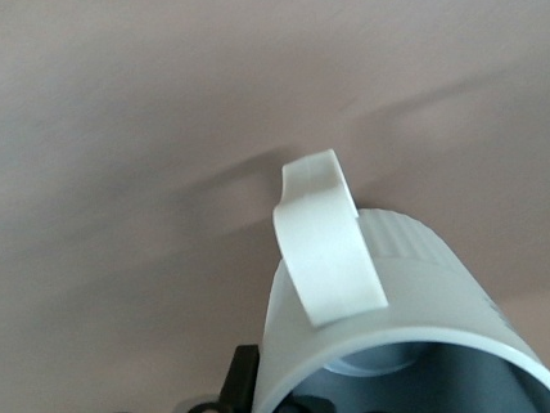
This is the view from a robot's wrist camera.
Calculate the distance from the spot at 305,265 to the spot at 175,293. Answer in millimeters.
About 142 millimeters.
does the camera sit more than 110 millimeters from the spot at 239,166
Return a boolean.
True
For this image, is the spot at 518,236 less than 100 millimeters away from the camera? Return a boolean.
False
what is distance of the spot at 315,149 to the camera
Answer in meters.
About 0.214 meters.
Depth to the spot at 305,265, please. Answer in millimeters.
About 118 millimeters.
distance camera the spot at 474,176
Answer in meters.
About 0.214 meters.
